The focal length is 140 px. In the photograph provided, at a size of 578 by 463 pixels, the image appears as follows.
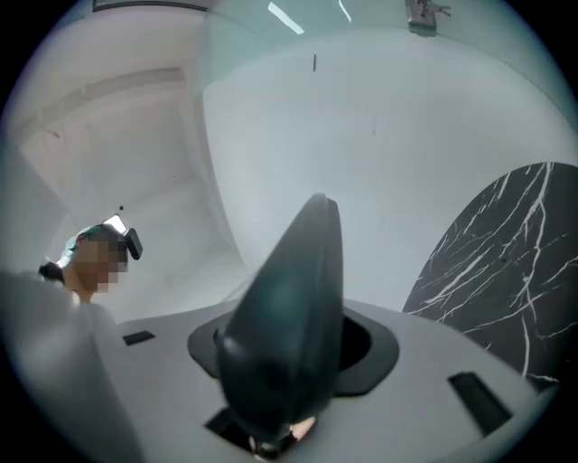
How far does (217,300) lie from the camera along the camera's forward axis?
4.599ft

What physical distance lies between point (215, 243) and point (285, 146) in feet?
8.63

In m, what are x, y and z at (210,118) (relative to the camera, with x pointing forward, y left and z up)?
(0.916, 0.726, 1.002)

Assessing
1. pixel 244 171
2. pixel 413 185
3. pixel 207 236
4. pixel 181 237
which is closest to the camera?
pixel 413 185

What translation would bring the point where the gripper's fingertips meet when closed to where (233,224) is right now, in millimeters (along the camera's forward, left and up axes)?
(1596, 756, 118)

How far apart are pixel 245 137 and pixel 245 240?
47.95 inches

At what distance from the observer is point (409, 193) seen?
1.433 feet

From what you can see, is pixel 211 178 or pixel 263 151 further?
pixel 211 178

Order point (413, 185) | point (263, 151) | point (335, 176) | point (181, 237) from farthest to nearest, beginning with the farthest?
point (181, 237) → point (263, 151) → point (335, 176) → point (413, 185)

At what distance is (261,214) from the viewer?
3.791ft

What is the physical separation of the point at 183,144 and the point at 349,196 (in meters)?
2.43

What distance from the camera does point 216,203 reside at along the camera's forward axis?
208.6 cm

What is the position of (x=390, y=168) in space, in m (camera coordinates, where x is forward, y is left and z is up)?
(0.441, -0.387, 0.239)

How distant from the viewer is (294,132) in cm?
60.5

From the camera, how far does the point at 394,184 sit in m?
0.46

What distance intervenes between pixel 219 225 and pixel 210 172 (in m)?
1.13

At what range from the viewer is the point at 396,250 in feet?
1.90

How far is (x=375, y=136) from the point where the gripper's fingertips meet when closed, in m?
0.61

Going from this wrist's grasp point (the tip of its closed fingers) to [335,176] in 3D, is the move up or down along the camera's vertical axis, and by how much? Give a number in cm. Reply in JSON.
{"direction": "up", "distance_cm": 30.4}

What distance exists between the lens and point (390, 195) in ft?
1.62

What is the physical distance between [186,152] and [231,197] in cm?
135.4

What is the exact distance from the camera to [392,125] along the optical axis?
0.35 m

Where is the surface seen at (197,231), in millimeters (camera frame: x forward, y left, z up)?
(2232, 1746, -25)

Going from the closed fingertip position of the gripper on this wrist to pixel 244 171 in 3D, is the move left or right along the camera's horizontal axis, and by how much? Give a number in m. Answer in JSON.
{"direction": "left", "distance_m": 0.371}

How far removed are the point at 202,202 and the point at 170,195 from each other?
0.57m

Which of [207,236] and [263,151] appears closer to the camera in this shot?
[263,151]
